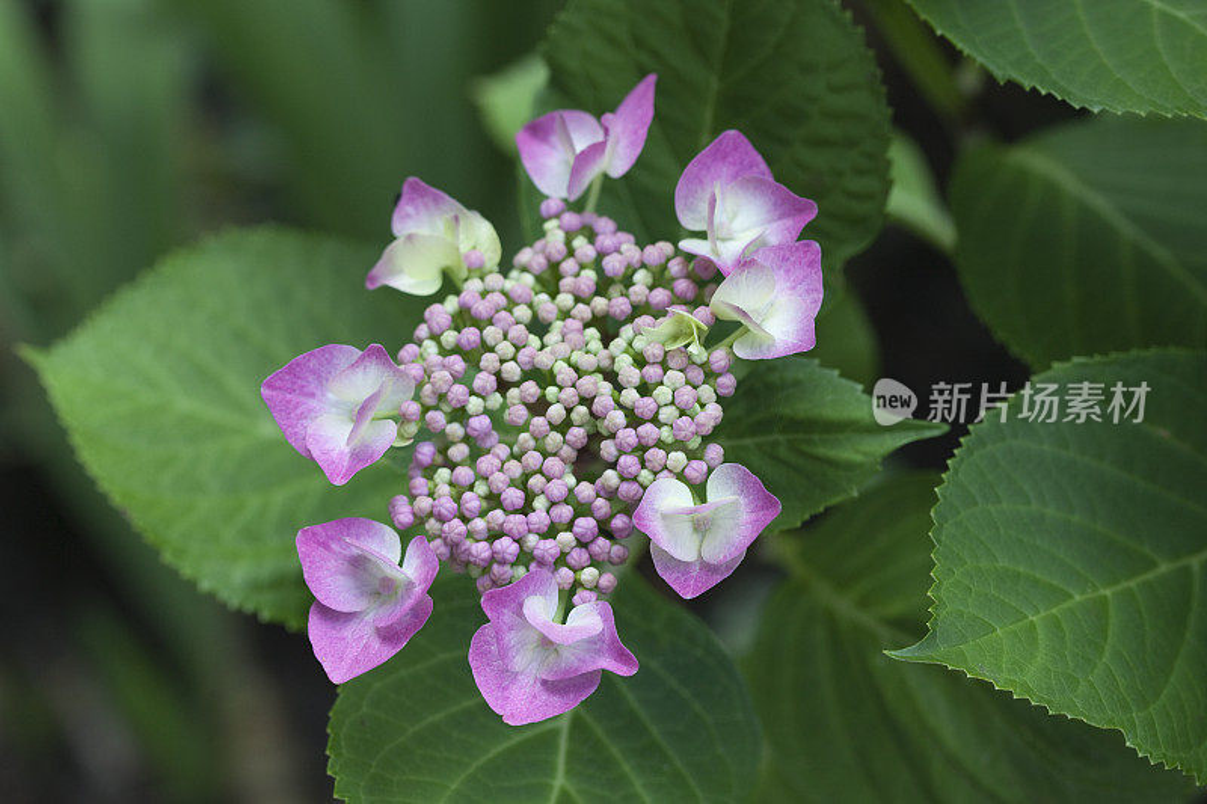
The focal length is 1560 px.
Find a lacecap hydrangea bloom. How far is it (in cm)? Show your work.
Position in the image: (552, 411)
Endpoints: (340, 682), (738, 135)
Apparent size = √((738 − 340)² + (682 − 135)²) = 676 px
True size ≈ 12.2 cm
Depth = focal length × true size ÷ apparent size = 1560 × 12.2 ÷ 676 = 28.2 cm
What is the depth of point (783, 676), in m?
0.378
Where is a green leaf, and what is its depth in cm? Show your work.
Position in the image: (896, 702)
Endpoints: (779, 590), (1183, 798)
Apparent size = √((1183 − 779)² + (798 − 590)²) = 454 px
True size ≈ 10.7 cm
Depth = focal length × true size ÷ apparent size = 1560 × 10.7 ÷ 454 = 36.8 cm
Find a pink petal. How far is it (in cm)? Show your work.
Position in the image: (522, 685)
Endpoints: (469, 661), (577, 705)
Apparent size = √((577 − 469)² + (705 − 661)²) = 117 px
True size ≈ 2.0 cm
Depth = focal length × true size ÷ apparent size = 1560 × 2.0 ÷ 117 = 26.7 cm
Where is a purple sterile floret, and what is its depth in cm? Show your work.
Position in the image: (542, 650)
Endpoints: (469, 656), (622, 644)
Apparent size = √((622 − 469)² + (656 − 644)²) = 153 px
True size ≈ 2.6 cm
Depth = focal length × true size ÷ apparent size = 1560 × 2.6 ÷ 153 = 26.5 cm
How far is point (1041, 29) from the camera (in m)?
0.302
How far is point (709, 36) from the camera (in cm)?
31.6
